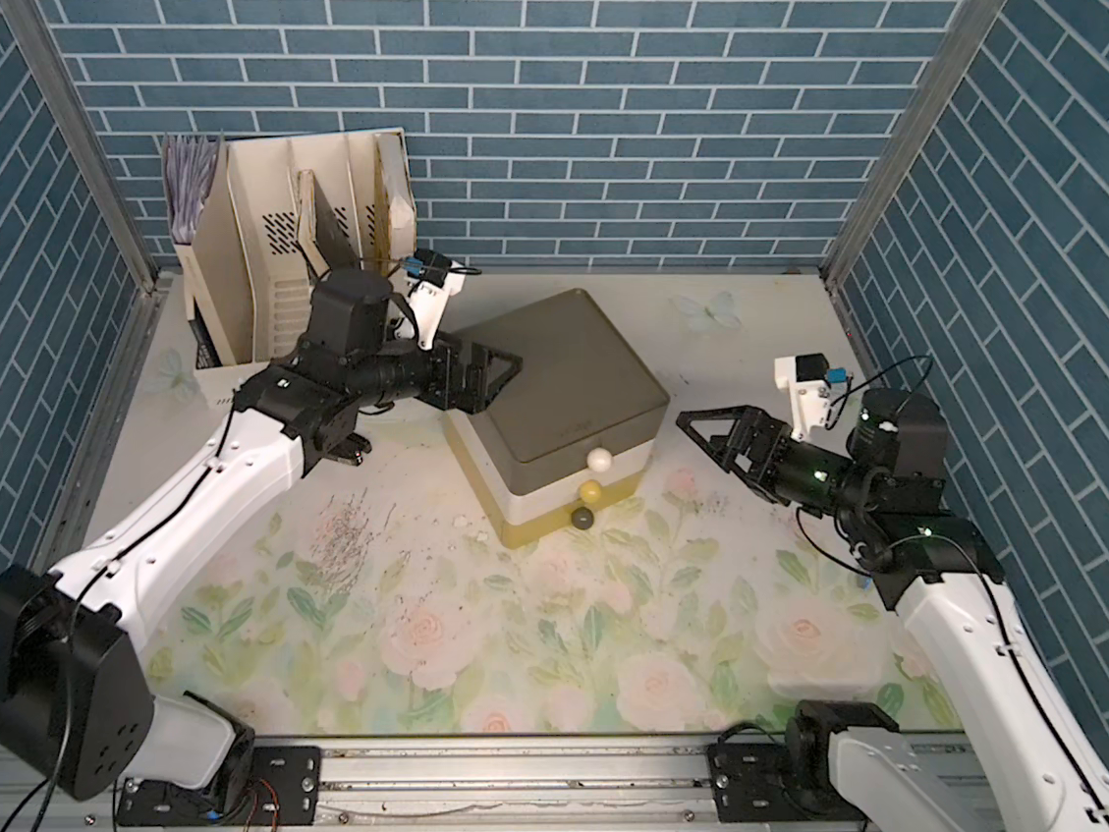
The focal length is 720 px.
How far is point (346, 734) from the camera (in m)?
0.79
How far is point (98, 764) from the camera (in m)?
0.43
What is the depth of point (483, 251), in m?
1.23
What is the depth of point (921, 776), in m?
0.58
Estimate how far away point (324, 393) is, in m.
0.58
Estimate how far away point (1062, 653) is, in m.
0.81
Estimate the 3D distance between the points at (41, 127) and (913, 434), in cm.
107.4
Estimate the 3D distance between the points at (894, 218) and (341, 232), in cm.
86.5
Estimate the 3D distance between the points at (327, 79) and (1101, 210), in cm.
91.5
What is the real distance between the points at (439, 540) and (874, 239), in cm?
85.5
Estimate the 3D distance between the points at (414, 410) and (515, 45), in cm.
53.5
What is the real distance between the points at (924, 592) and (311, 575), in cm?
65.3
